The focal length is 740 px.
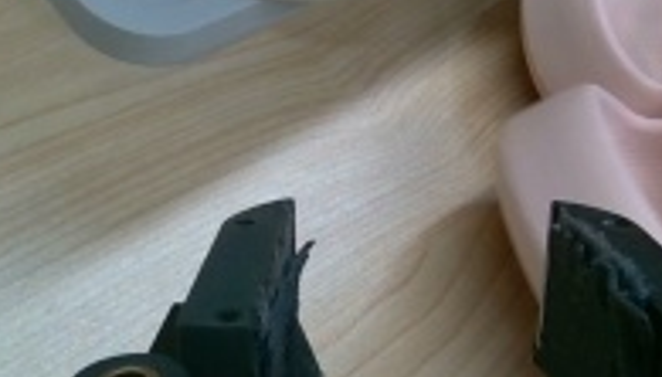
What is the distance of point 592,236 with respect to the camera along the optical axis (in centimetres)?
9.2

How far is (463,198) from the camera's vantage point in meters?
0.211

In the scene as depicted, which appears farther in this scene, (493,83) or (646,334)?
(493,83)

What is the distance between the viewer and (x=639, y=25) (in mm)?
224

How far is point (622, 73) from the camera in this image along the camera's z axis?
0.206 metres

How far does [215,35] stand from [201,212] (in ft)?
0.166

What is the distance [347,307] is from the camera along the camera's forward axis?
0.596 feet

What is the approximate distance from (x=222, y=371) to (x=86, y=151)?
0.118 metres

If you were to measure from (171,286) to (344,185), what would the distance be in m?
0.056

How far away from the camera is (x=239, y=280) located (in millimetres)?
84

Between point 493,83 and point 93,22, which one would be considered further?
point 493,83

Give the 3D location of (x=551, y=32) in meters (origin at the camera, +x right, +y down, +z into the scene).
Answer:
(0.065, -0.046, 0.221)

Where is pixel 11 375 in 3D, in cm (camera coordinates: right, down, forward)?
(-6.5, 3.8, 14.9)

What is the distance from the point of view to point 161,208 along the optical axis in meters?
0.178

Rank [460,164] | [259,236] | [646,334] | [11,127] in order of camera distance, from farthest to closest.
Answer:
[460,164]
[11,127]
[259,236]
[646,334]

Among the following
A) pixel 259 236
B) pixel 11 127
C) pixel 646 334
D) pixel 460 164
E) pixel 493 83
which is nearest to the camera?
pixel 646 334

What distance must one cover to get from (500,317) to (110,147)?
0.361 feet

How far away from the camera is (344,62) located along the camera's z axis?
22.1 centimetres

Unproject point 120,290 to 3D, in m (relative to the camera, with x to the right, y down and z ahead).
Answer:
(-0.047, 0.023, 0.165)

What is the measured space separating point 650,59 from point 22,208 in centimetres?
17.8

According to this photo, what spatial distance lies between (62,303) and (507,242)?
0.393ft

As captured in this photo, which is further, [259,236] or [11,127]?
[11,127]

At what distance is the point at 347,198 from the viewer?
0.648 ft
